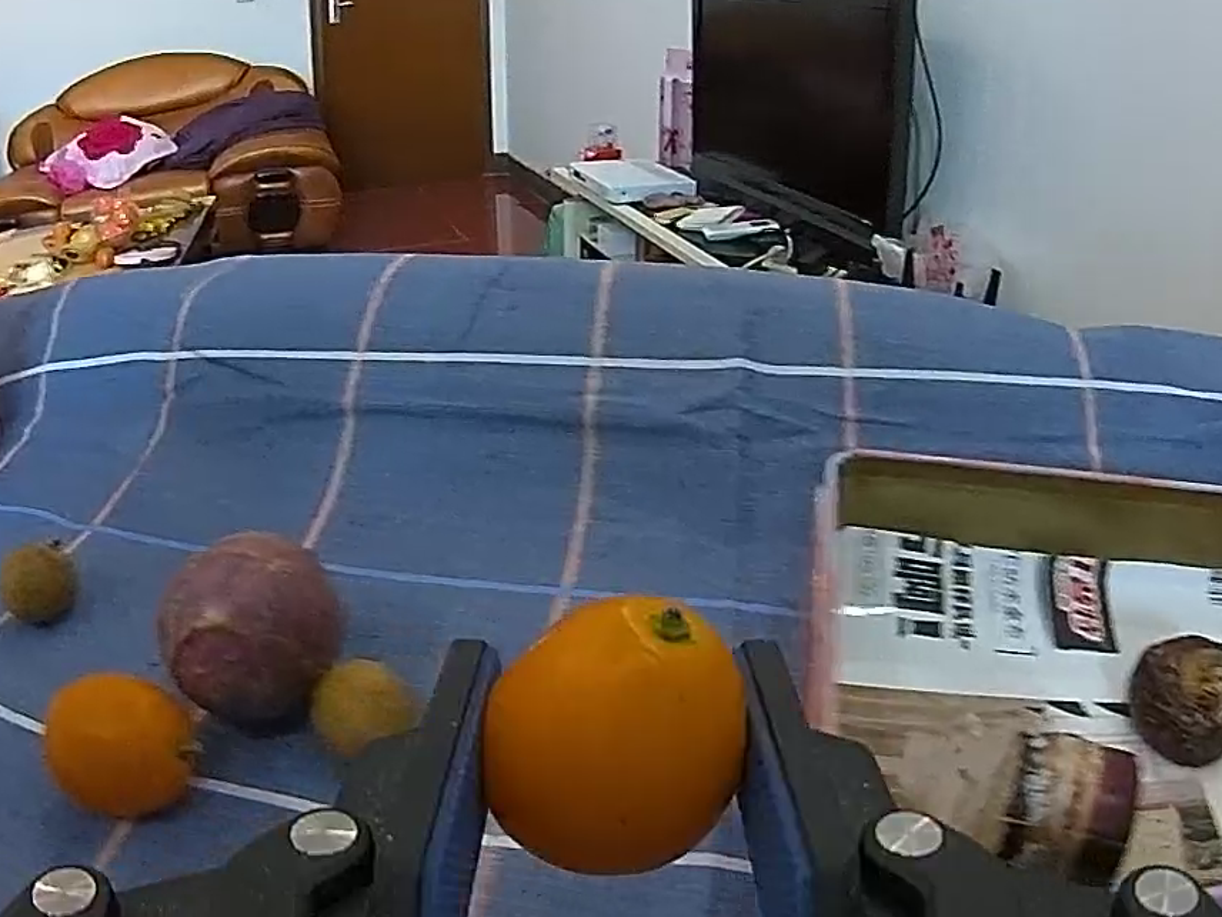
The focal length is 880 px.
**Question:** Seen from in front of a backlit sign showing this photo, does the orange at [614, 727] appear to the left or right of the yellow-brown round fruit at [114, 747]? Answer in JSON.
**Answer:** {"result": "right"}

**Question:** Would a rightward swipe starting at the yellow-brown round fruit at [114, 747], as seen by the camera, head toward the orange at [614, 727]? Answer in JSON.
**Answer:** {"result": "yes"}

